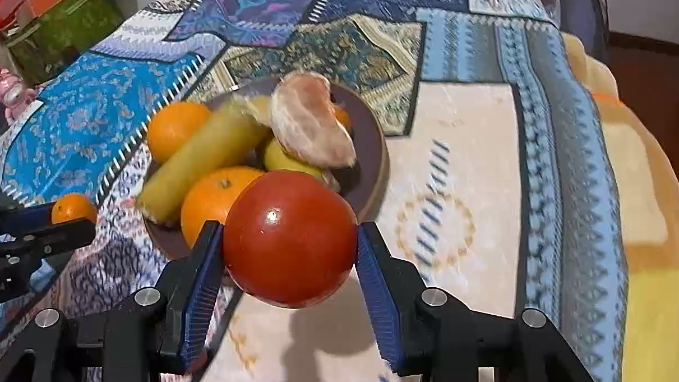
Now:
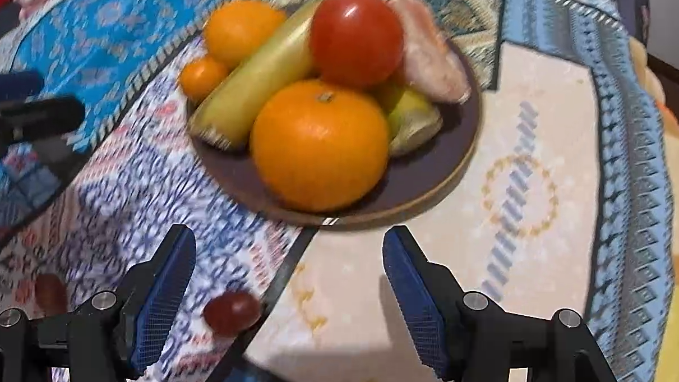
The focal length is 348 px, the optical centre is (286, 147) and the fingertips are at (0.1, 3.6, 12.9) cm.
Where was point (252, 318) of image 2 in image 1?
[202, 361]
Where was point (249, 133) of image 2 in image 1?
[179, 216]
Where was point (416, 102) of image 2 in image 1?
[310, 171]
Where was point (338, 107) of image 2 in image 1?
[235, 190]
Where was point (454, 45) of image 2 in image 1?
[363, 103]
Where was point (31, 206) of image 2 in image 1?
[34, 291]
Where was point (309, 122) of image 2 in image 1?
[216, 204]
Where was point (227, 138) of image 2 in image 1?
[167, 221]
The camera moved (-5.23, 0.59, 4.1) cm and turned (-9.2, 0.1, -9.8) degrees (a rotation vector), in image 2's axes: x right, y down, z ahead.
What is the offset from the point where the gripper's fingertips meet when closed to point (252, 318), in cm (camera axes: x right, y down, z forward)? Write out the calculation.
Same point in image 1: (202, 361)
Lens distortion: too large to triangulate
Estimated depth ≈ 14.1 cm
Right of the camera ≈ -1.5 cm
Down from the camera ≈ 7.6 cm
Offset = (right, down, depth) - fingertips = (-1.5, 7.6, 14.1) - (0.1, 3.6, 12.9) = (-1.6, 4.0, 1.2) cm
Is that point where the fingertips would close? no
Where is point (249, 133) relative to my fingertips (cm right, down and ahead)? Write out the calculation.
Same point in image 1: (179, 216)
Lens distortion: small
Corrected for the turn = (179, 216) rotated by (9.2, -0.1, 9.8) degrees = (175, 141)
Parallax in x = 175 - 249 = -74 px
Pixels from centre = 175 - 286 = -111 px
Depth = (focal length × move right - pixels from centre × move ahead) / parallax = (348 × (-5.23) - (-111) × 4.1) / (-74) = (-1820.04 - (-455.1)) / (-74) = -1364.94 / (-74) = 18.4 cm
Right of the camera = (x - centre x) × depth / focal length = (249 - 286) × 18.4 / 348 = -2.0 cm
Down from the camera = (y - centre y) × depth / focal length = (133 - 147) × 18.4 / 348 = -0.7 cm
Offset = (right, down, depth) - fingertips = (-2.0, -0.7, 18.4) - (0.1, 3.6, 12.9) = (-2.1, -4.3, 5.5) cm
Is that point where the fingertips would close? no
